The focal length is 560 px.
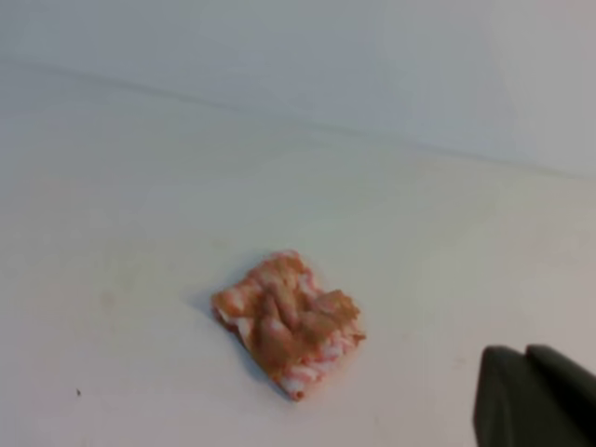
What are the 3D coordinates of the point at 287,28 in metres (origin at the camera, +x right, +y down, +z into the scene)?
(-0.001, -0.232, 0.623)

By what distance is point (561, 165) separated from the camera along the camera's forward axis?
0.602 metres

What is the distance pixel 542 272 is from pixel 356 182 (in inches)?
7.53

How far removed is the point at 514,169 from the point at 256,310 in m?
0.346

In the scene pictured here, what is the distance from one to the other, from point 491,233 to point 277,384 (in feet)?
0.854

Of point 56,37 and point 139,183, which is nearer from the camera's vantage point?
point 139,183

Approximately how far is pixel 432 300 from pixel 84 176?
345 mm

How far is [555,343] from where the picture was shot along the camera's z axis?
1.411 ft

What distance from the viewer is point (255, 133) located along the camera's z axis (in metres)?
0.635

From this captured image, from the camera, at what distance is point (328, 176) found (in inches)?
22.81

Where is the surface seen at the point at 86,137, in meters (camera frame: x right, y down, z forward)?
(-0.212, -0.108, 0.599)

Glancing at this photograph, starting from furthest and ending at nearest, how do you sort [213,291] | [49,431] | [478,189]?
[478,189]
[213,291]
[49,431]

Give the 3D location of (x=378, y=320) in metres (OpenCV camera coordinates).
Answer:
(0.070, 0.062, 0.435)

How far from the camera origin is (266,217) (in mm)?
522

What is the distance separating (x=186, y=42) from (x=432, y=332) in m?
0.441

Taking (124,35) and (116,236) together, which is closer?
(116,236)

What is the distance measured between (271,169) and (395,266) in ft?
0.575

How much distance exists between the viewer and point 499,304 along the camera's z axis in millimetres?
457

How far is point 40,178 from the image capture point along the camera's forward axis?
54.2cm

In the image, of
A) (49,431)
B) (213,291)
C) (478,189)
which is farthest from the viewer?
(478,189)

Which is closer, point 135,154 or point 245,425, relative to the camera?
point 245,425

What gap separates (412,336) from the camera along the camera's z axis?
0.426 metres

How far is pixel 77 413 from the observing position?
1.191 feet
